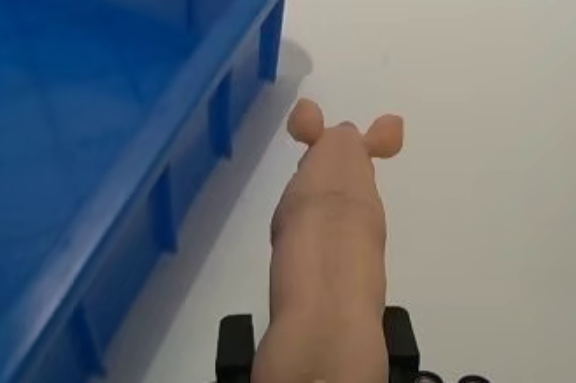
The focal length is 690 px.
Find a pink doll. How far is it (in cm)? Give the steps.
Location: (324, 247)
Opposite edges: (269, 274), (386, 288)
Size in pixels = sqrt((386 - 269)^2 + (288 - 274)^2) = 118 px
True size: about 2.8 cm
Distance = focal length * true size / size in pixels = 690 * 2.8 / 118 = 16.4 cm
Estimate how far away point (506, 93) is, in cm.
31.8
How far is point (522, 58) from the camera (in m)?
0.336
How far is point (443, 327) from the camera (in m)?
0.237
